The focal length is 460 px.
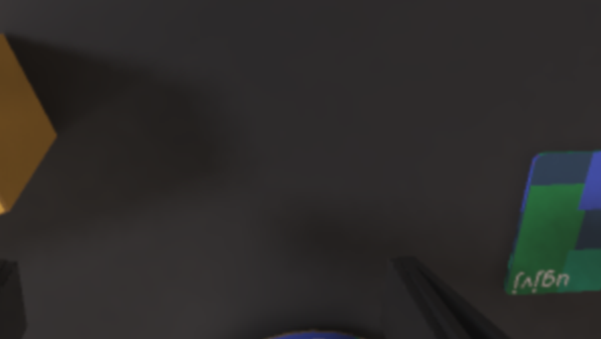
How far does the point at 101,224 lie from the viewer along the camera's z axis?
138 millimetres

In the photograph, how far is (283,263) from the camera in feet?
0.53

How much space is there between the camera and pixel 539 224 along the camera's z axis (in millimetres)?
176

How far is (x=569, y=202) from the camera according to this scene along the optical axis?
174mm

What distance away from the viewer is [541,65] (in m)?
0.15

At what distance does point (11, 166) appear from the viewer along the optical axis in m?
0.09
